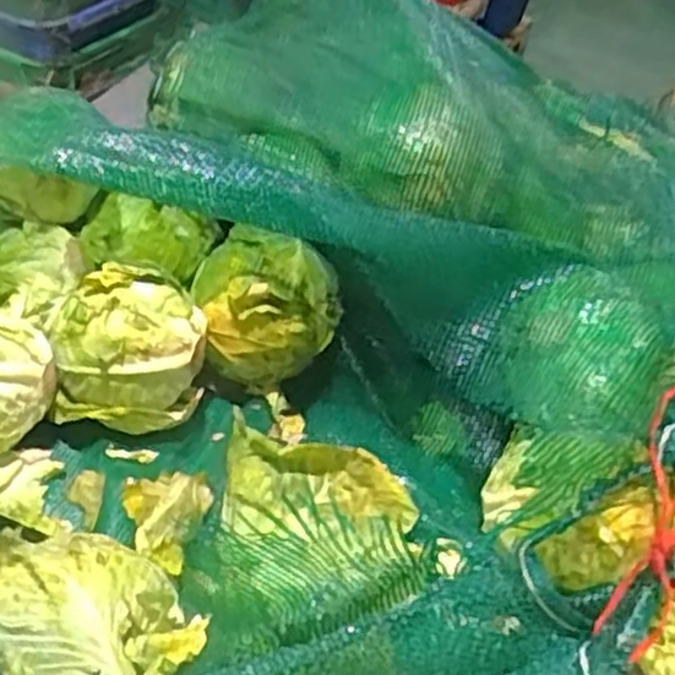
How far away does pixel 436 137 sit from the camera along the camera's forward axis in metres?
0.763

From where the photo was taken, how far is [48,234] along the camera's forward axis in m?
0.781

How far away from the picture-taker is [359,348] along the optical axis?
84.3 centimetres

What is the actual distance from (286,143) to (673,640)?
0.521 m

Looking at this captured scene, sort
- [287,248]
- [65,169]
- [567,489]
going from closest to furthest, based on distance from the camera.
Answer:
1. [567,489]
2. [65,169]
3. [287,248]

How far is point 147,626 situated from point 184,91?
51.0cm

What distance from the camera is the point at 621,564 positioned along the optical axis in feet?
2.115

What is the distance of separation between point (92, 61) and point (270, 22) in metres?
1.129

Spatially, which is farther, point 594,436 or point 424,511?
point 424,511

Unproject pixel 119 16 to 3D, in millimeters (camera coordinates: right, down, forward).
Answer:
(-468, -687, 1898)

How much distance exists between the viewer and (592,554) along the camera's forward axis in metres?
0.646

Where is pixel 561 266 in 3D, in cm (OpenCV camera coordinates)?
(17.0, -5.4, 72.0)

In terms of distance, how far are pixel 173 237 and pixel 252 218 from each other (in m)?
0.119

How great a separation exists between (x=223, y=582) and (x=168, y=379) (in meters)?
0.180

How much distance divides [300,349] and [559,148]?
1.163 feet

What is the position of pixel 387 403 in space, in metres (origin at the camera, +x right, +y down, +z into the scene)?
(0.045, 0.062, 0.838)

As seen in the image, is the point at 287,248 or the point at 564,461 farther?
the point at 287,248

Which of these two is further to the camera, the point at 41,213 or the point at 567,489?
the point at 41,213

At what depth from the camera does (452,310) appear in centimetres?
74.9

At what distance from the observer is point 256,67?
88.7 centimetres

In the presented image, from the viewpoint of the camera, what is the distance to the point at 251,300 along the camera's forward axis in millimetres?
756

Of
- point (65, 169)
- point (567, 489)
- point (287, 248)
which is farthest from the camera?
point (287, 248)

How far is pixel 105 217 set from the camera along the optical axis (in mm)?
807
